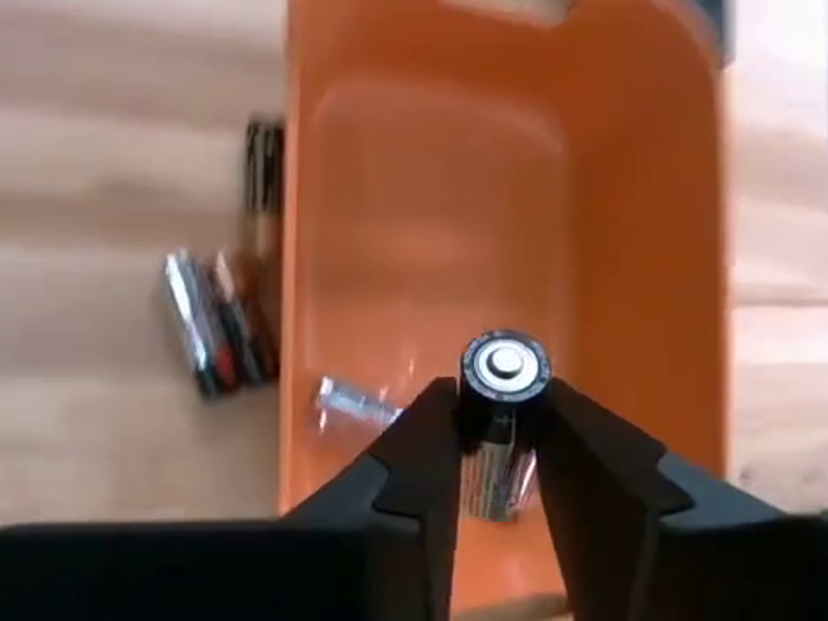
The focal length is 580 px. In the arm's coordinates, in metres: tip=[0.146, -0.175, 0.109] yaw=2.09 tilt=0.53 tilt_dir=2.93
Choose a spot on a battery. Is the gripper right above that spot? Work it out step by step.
Battery: pixel (204, 344)
Spot straight below the gripper: (363, 359)
Offset right in the image ≈ -0.056 m
Offset up in the image ≈ 0.007 m
Image right, in the arm's axes = (cos(yaw), sin(yaw)) = (cos(2.09), sin(2.09)) = (-0.496, 0.868)
Image up, in the arm's axes = (-sin(yaw), cos(yaw)) = (-0.868, -0.496)
Move = offset right × image right + offset up × image up = -0.056 × (-0.496, 0.868) + 0.007 × (-0.868, -0.496) = (0.022, -0.052) m
New position = tip + move = (0.146, -0.175) + (0.022, -0.052) = (0.168, -0.227) m
Length of the move = √(0.022² + (-0.052)²) = 0.056 m
Lined up (within 0.02 m)? 0.056 ≥ 0.02, so no
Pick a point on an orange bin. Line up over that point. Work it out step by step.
Orange bin: pixel (503, 140)
Spot straight below the gripper: (363, 359)
Offset right in the image ≈ 0.061 m
Offset up in the image ≈ 0.092 m
Image right, in the arm's axes = (cos(yaw), sin(yaw)) = (cos(2.09), sin(2.09)) = (-0.496, 0.868)
Image up, in the arm's axes = (-sin(yaw), cos(yaw)) = (-0.868, -0.496)
Move = offset right × image right + offset up × image up = 0.061 × (-0.496, 0.868) + 0.092 × (-0.868, -0.496) = (-0.110, 0.007) m
New position = tip + move = (0.146, -0.175) + (-0.110, 0.007) = (0.036, -0.168) m
Length of the move = √((-0.110)² + 0.007²) = 0.110 m
Lined up before moving (within 0.02 m)? 0.110 ≥ 0.02, so no
